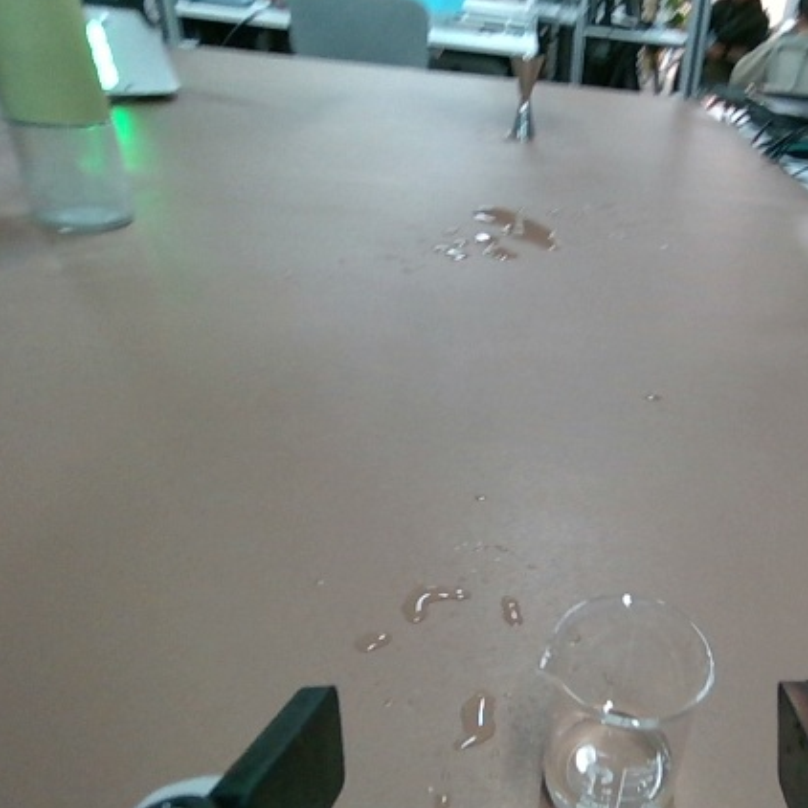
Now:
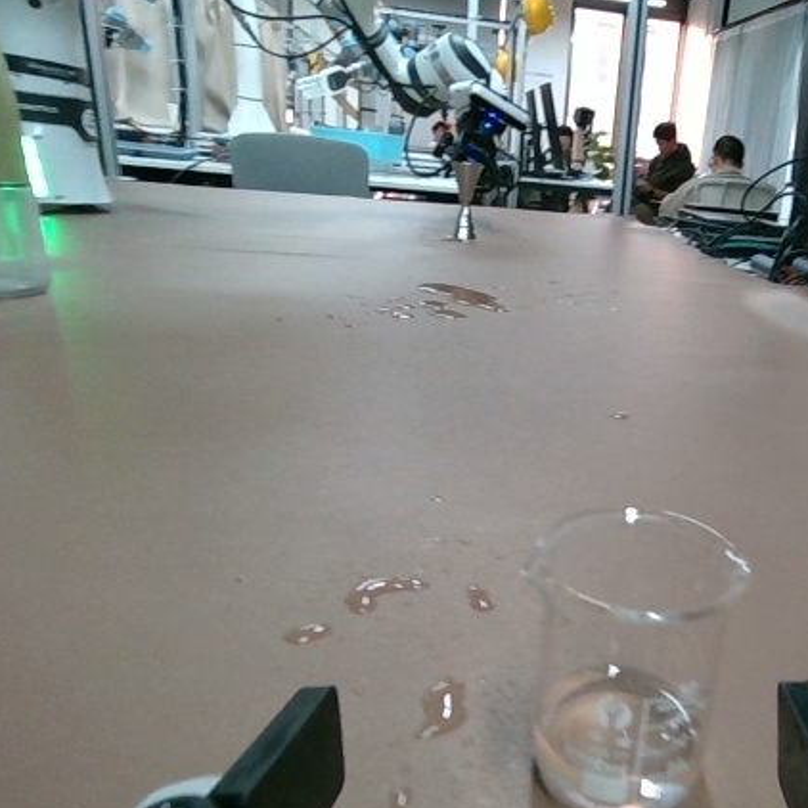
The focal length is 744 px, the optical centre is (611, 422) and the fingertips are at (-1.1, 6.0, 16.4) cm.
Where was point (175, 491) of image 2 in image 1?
[258, 481]
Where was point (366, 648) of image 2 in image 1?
[419, 658]
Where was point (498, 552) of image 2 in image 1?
[530, 560]
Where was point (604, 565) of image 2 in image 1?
[600, 647]
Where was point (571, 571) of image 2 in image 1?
[573, 653]
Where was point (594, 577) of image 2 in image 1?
[591, 658]
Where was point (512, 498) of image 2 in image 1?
[546, 499]
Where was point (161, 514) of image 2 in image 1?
[249, 507]
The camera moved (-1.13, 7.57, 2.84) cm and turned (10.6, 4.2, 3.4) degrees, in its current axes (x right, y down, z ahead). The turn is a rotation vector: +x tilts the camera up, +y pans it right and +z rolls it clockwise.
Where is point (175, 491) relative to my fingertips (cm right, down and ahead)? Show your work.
Same point in image 1: (258, 481)
Lens distortion: small
Corrected for the turn = (258, 481) rotated by (-10.6, -4.2, -3.4) degrees = (183, 653)
Shift in y = 653 - 491 = 162 px
Pixels from centre = 653 - 422 = 231 px
Depth = (focal length * move down - pixels from centre * move ahead) / shift = (744 * 7.57 - 231 * 2.84) / 162 = (5632.08 - 656.04) / 162 = 4976.04 / 162 = 30.7 cm
Right of the camera ~ -18.2 cm
Down from the camera ~ 2.9 cm
Offset = (right, down, depth) - fingertips = (-18.2, 2.9, 30.7) - (-1.1, 6.0, 16.4) = (-17.1, -3.1, 14.3) cm
Between the fingers? no
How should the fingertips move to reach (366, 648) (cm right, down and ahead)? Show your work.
Same point in image 1: (419, 658)
Lens distortion: small
Corrected for the turn = (419, 658) rotated by (-10.6, -4.2, -3.4) degrees = (361, 843)
Shift in y = 843 - 648 = 195 px
Pixels from centre = 843 - 422 = 421 px
Depth = (focal length * move down - pixels from centre * move ahead) / shift = (744 * 7.57 - 421 * 2.84) / 195 = (5632.08 - 1195.64) / 195 = 4436.44 / 195 = 22.8 cm
Right of the camera = (x - centre x) * depth / focal length = (366 - 611) * 22.8 / 744 = -7.5 cm
Down from the camera = (y - centre y) * depth / focal length = (648 - 422) * 22.8 / 744 = 6.9 cm
Offset = (right, down, depth) - fingertips = (-7.5, 6.9, 22.8) - (-1.1, 6.0, 16.4) = (-6.4, 0.9, 6.4) cm
Between the fingers? no
